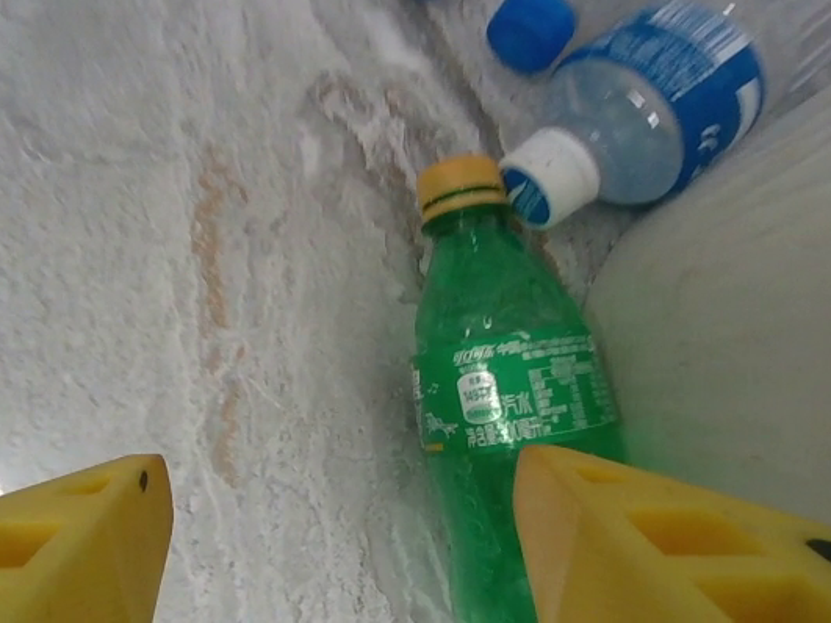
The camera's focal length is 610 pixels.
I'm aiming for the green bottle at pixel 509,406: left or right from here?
Right.
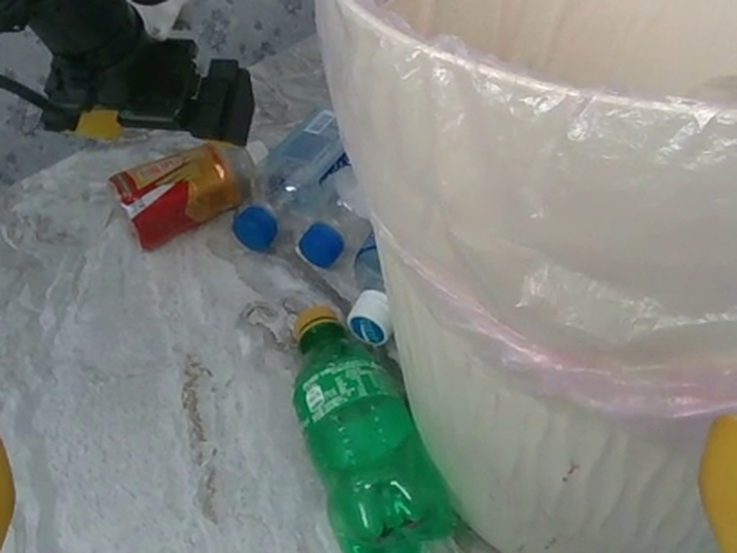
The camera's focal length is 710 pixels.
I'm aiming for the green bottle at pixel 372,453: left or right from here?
Right.
